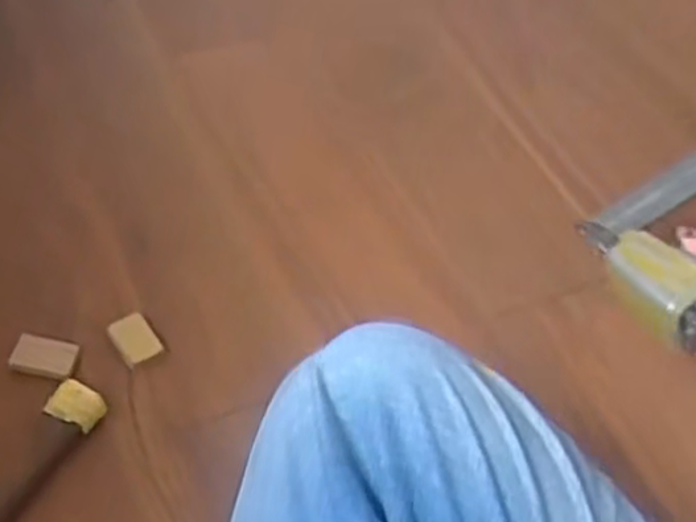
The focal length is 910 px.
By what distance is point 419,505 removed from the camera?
18.07 inches

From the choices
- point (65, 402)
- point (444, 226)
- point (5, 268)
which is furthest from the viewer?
point (444, 226)

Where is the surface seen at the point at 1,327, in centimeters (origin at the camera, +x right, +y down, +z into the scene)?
(-27.8, 5.3, 73.0)

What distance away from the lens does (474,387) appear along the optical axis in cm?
48.7

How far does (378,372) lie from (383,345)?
0.025 meters

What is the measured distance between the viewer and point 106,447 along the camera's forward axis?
27.44 inches

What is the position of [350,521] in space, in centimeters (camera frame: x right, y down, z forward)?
(0.1, 12.8, 44.8)

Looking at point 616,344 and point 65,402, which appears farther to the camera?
point 616,344

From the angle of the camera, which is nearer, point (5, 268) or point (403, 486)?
point (403, 486)

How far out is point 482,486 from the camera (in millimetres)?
463

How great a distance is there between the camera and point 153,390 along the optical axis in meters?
0.728

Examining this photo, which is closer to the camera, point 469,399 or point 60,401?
point 469,399

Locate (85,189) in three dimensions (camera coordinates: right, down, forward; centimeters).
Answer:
(-23.8, -6.5, 82.0)

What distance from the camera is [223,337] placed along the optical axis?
76.9cm

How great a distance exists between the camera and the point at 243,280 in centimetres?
80.9

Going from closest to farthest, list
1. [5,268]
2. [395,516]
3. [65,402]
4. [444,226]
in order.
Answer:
[395,516], [65,402], [5,268], [444,226]

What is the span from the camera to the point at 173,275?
0.795 metres

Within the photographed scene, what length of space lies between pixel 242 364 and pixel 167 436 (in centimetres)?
8.5

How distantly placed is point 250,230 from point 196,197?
0.057 meters

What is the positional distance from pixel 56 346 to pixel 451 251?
370mm

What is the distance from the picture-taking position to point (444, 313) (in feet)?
2.725

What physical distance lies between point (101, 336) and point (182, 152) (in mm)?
187

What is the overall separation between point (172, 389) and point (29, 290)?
0.157 metres
